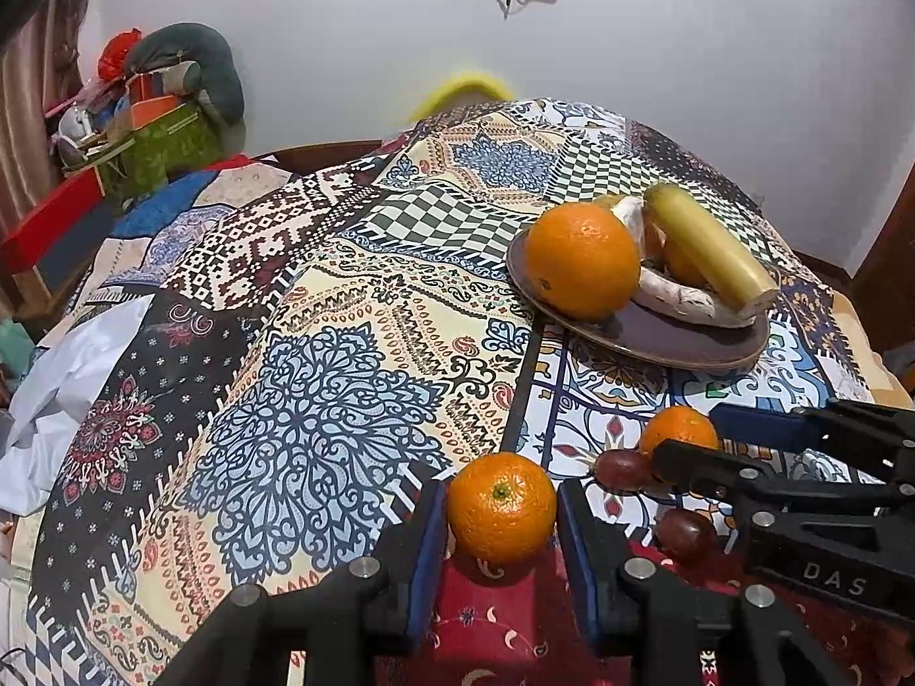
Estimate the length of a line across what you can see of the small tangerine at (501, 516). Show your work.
Actual span ≈ 3.4 cm
Edges: (501, 452), (501, 567)
Span in the image = 567 - 452 = 115 px
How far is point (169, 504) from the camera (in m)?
0.13
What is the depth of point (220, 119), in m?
0.95
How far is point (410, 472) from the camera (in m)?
0.15
